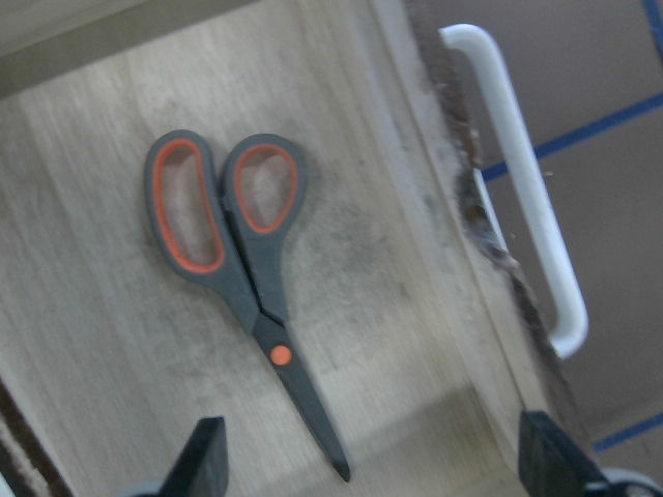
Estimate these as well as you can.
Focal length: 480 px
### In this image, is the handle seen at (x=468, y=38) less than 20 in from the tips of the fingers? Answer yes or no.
Yes

